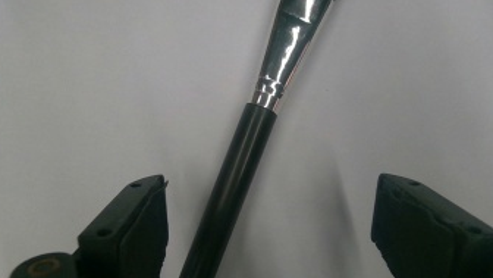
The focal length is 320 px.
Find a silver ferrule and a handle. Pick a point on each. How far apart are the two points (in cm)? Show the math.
Silver ferrule: at (297, 19), depth ~ 11.1 cm
Handle: at (254, 128), depth ~ 11.0 cm
Offset across the image ~ 4.1 cm
Depth offset = 11.1 - 11.0 = 0.1 cm
Distance = sqrt(offset across the image**2 + depth offset**2) = sqrt(4.1**2 + 0.1**2) = 4.1 cm
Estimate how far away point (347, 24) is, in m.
0.12
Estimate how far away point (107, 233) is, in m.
0.07
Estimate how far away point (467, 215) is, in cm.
6.8
